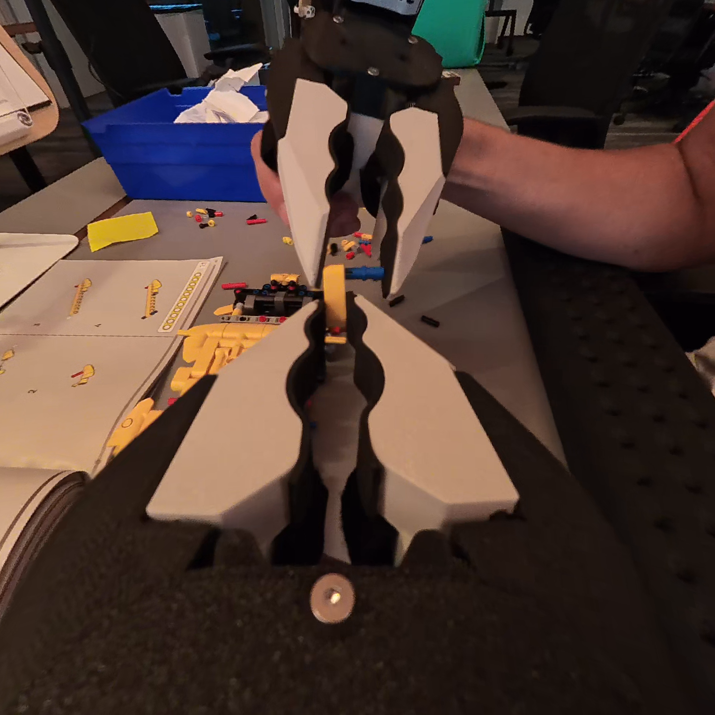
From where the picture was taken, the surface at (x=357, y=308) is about 0.123 m away.
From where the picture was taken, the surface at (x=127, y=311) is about 0.342 m away.
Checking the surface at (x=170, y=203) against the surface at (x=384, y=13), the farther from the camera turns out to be the surface at (x=170, y=203).
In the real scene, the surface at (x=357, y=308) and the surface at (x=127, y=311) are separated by 0.309 m, point to point.
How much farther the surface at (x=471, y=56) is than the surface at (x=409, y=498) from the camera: 1.050 m.
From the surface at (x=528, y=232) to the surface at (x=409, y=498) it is 0.313 m.
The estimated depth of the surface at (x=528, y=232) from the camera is 0.319 m.
